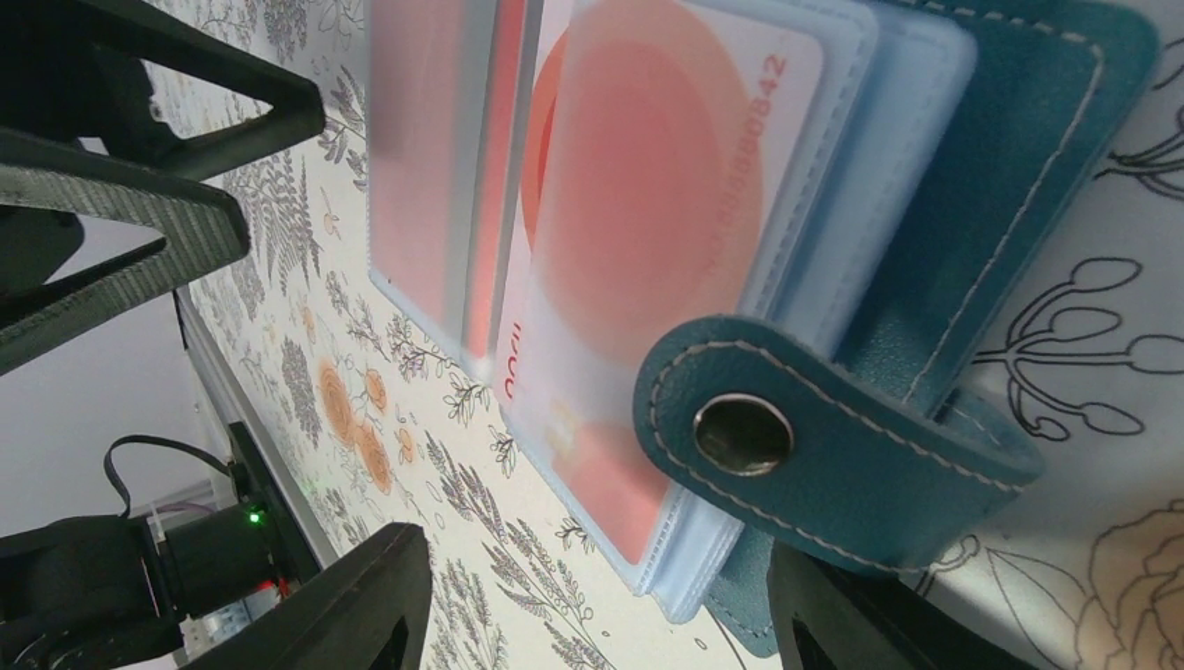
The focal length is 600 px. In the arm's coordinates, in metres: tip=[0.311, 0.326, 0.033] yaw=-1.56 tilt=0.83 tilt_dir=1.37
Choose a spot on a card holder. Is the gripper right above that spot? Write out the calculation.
Card holder: at (906, 461)
Where the gripper would land: (648, 529)
Error right in the picture ≈ 0.041 m
Error up in the picture ≈ 0.031 m
Picture right, in the arm's axes = (cos(yaw), sin(yaw)) = (cos(-1.56), sin(-1.56)) = (0.011, -1.000)
Picture up, in the arm's axes = (-sin(yaw), cos(yaw)) = (1.000, 0.011)
Move = error right × picture right + error up × picture up = 0.041 × (0.011, -1.000) + 0.031 × (1.000, 0.011) = (0.031, -0.041) m
Goal = tip + move = (0.311, 0.326) + (0.031, -0.041) = (0.342, 0.285) m
Length of the move = √(0.031² + (-0.041)²) = 0.051 m
Lined up (within 0.02 m)? 0.051 ≥ 0.02, so no
